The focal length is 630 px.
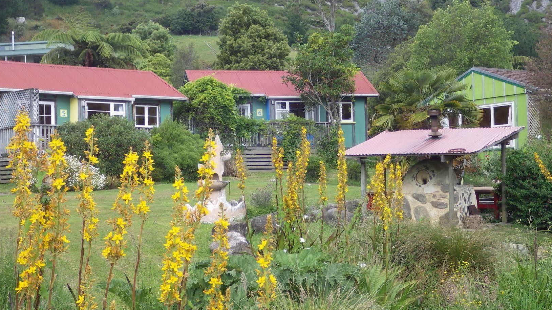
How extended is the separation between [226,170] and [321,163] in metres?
15.9

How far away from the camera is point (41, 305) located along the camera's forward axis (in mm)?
5451

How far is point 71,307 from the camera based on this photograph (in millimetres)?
5691

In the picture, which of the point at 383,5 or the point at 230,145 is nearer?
the point at 230,145

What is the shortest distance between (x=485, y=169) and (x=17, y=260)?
59.6 ft

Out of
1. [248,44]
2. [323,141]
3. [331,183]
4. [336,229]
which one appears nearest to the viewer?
[336,229]

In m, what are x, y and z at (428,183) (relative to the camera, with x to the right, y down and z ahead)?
(3.17, 0.60, 13.14)

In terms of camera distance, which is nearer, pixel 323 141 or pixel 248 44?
pixel 323 141

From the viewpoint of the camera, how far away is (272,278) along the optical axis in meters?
3.63

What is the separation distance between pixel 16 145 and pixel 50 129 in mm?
19515

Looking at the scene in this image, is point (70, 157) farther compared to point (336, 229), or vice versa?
point (70, 157)

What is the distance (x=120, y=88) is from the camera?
25.6 m

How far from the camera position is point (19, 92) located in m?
21.8

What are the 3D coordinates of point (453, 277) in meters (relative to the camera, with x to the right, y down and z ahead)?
(1.98, 1.36, 7.05)

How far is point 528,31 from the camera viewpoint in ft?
164

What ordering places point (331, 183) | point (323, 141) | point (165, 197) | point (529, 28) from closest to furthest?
1. point (165, 197)
2. point (331, 183)
3. point (323, 141)
4. point (529, 28)

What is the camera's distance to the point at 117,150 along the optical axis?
2020 cm

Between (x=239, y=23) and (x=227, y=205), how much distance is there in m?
29.9

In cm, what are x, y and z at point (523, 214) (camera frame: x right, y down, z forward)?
(514, 123, 1318)

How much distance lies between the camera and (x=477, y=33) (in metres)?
37.6

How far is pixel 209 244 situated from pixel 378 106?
8630mm

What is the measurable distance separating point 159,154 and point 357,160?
6.90 meters

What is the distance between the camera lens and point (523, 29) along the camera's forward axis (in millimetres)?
49904
